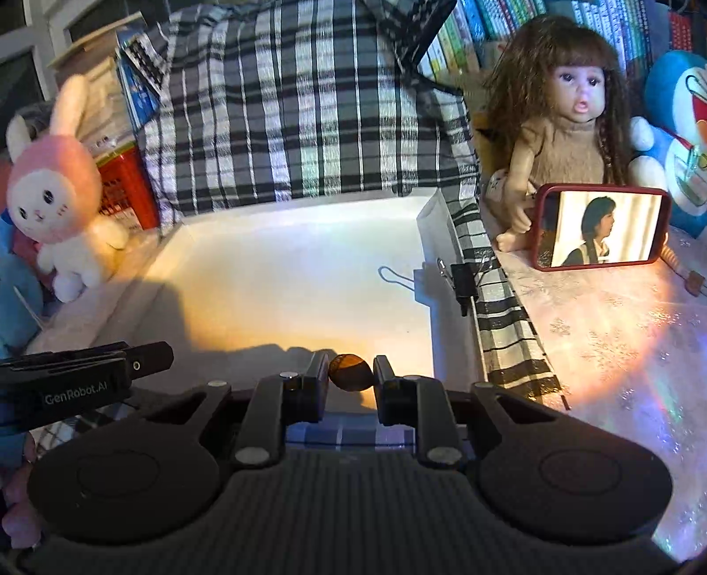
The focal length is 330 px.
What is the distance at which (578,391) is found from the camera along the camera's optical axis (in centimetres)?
17.0

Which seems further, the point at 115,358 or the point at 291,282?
the point at 291,282

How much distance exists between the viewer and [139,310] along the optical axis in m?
0.28

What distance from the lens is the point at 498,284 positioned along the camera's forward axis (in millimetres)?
246

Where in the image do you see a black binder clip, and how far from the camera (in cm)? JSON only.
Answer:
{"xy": [462, 283], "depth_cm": 21.5}

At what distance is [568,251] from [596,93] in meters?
0.16

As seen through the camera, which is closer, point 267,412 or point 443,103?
point 267,412

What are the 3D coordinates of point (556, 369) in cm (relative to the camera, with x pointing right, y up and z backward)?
(14.0, -6.0, -18.6)

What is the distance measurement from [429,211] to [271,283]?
0.17 meters

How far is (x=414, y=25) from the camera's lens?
0.22 metres

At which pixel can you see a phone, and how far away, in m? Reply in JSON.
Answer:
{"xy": [601, 228], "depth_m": 0.228}

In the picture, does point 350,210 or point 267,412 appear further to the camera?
point 350,210

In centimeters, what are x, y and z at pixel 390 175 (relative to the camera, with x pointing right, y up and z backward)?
(4.3, 11.4, -34.3)

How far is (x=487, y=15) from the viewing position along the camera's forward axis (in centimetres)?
29.0

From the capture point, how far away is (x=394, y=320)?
0.24m

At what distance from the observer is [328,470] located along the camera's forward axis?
52 millimetres

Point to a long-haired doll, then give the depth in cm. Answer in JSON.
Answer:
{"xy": [561, 120], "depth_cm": 23.8}

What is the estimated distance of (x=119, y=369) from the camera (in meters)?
0.13

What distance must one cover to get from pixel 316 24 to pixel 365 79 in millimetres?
85

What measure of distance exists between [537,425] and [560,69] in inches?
11.76
